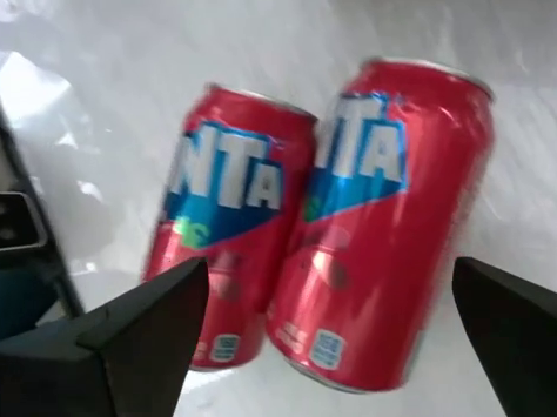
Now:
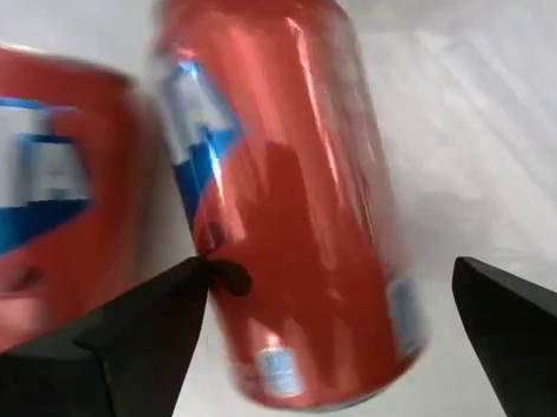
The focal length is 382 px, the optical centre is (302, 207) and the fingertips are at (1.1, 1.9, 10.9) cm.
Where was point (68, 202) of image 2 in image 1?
[268, 210]
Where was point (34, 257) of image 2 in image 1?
[240, 247]
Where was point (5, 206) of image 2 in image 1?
[230, 206]
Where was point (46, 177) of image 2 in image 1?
[259, 190]
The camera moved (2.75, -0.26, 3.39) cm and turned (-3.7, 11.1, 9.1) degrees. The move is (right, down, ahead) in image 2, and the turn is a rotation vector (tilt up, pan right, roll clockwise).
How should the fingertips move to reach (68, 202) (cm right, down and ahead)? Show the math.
In image 1: (268, 210)
Lens distortion: small
With the camera's turn undone = (268, 210) rotated by (3.7, -11.1, -9.1) degrees = (190, 197)
Disparity in x = 190 − 68 = 122 px
Pixels from centre = 190 − 302 = -112 px
Depth = (focal length × move right − pixels from centre × move ahead) ÷ disparity = (382 × 2.75 − (-112) × 3.39) ÷ 122 = (1050.5 − (-379.68)) ÷ 122 = 1430.18 ÷ 122 = 11.7 cm
Right of the camera = (x − centre x) × depth ÷ focal length = (68 − 302) × 11.7 ÷ 382 = -7.2 cm
Down from the camera = (y − centre y) × depth ÷ focal length = (202 − 207) × 11.7 ÷ 382 = -0.2 cm
Offset = (right, down, depth) − fingertips = (-7.2, -0.2, 11.7) − (1.1, 1.9, 10.9) = (-8.3, -2.1, 0.8) cm
Between the fingers? no
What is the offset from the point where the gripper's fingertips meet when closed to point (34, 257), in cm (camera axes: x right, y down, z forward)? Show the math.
In image 1: (240, 247)
Lens distortion: small
With the camera's turn undone = (240, 247) rotated by (3.7, -11.1, -9.1) degrees = (167, 239)
Disparity in x = 167 − 34 = 133 px
Pixels from centre = 167 − 302 = -135 px
Depth = (focal length × move right − pixels from centre × move ahead) ÷ disparity = (382 × 2.75 − (-135) × 3.39) ÷ 133 = (1050.5 − (-457.65)) ÷ 133 = 1508.15 ÷ 133 = 11.3 cm
Right of the camera = (x − centre x) × depth ÷ focal length = (34 − 302) × 11.3 ÷ 382 = -7.9 cm
Down from the camera = (y − centre y) × depth ÷ focal length = (257 − 207) × 11.3 ÷ 382 = 1.5 cm
Offset = (right, down, depth) − fingertips = (-7.9, 1.5, 11.3) − (1.1, 1.9, 10.9) = (-9.0, -0.4, 0.4) cm
Between the fingers? no
